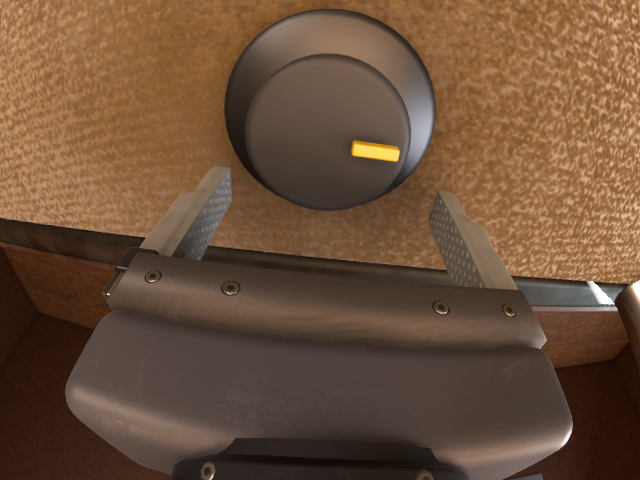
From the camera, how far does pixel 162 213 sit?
7.94 inches

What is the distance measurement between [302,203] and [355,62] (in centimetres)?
6.3

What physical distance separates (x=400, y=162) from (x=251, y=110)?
6.3 cm

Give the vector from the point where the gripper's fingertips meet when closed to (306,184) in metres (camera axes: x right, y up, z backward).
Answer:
(-0.013, 0.000, 0.029)

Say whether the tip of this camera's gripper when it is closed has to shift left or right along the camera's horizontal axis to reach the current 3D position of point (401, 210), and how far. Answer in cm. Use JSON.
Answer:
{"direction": "right", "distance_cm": 4.3}

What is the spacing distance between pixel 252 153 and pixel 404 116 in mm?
62

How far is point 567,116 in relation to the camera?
144mm

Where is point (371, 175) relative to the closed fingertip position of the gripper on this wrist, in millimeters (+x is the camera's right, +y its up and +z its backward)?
(14, 3, 33)

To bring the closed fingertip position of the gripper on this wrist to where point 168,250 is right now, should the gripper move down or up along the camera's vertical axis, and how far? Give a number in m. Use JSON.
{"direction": "down", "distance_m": 0.027}

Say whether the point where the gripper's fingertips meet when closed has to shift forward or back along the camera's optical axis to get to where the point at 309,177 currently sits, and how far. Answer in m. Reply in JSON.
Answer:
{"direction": "back", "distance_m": 0.031}

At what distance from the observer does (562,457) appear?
1.18 metres

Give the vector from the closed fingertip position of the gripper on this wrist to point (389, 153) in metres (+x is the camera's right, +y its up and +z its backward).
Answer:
(0.019, 0.009, 0.046)

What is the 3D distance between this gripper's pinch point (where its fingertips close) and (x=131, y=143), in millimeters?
131

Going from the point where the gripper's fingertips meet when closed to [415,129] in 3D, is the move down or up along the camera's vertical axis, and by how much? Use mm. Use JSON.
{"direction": "up", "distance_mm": 32}

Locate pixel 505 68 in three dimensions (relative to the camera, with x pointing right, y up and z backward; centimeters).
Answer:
(10.0, 9.2, -13.4)

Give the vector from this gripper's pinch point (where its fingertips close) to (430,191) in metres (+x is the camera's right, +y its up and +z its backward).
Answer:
(0.060, 0.005, -0.021)

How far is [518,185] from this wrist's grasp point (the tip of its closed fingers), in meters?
0.12

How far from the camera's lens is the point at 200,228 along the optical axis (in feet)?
0.40

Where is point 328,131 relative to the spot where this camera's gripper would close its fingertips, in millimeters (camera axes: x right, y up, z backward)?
(-4, 18, 43)

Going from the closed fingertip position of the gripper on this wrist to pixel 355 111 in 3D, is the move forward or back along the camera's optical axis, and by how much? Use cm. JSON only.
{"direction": "back", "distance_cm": 4.9}
